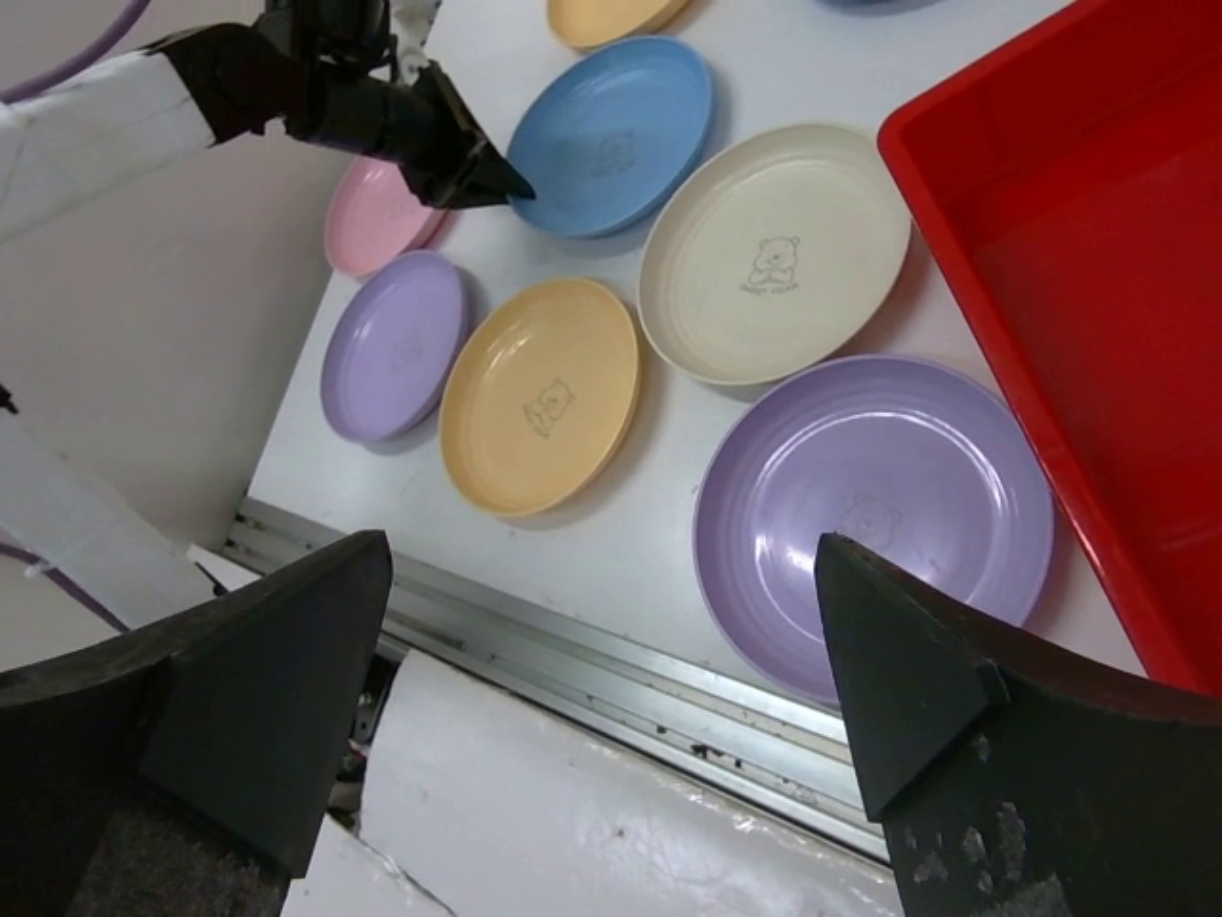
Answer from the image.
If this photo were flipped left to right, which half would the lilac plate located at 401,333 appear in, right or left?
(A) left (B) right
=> B
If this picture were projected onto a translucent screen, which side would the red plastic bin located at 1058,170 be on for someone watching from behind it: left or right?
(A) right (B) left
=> B
